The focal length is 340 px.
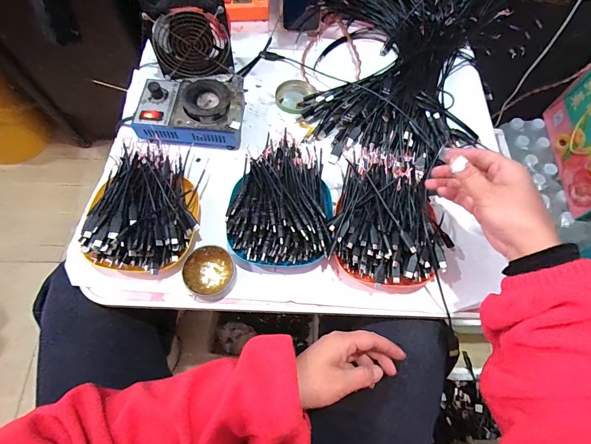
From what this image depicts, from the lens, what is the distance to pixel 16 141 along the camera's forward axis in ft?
3.713

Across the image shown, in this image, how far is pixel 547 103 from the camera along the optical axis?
90.9 cm

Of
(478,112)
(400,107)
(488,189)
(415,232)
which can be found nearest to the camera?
(488,189)

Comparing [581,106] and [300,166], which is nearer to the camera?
[300,166]

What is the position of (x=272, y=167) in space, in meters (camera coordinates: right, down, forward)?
(-0.030, -0.071, 0.446)

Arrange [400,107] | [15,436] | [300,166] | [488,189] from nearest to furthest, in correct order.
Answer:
[15,436], [488,189], [300,166], [400,107]

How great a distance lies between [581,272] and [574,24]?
70.3 centimetres

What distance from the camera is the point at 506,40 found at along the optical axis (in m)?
0.665

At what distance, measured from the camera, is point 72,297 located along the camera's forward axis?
43.1 centimetres

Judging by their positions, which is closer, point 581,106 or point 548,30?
point 548,30

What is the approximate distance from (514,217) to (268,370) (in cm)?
27.2

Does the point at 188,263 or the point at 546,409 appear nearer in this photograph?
the point at 546,409

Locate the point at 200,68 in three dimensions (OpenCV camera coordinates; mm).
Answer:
(-155, -250, 551)

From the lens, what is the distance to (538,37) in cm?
70.0

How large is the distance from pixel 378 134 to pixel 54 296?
497 mm

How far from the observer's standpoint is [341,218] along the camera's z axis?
1.396ft

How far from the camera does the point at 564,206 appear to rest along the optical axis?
0.822 metres

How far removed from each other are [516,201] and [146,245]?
15.34 inches

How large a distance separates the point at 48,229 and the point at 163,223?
0.878 metres

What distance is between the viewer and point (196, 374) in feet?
1.125

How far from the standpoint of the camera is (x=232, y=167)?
512mm

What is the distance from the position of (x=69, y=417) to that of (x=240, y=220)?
9.73 inches

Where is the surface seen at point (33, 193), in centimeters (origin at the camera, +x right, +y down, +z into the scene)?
(-78.8, -8.4, 102.0)
